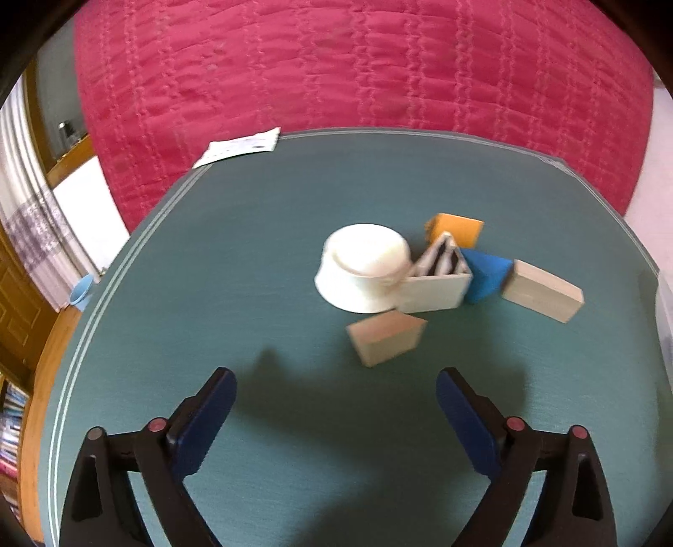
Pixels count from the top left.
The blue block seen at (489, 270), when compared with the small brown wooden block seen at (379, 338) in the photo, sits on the right.
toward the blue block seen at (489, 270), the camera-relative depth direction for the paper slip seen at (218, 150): closer
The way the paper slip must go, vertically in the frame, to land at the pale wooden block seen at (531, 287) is down.
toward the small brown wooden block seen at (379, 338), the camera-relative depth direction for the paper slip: closer
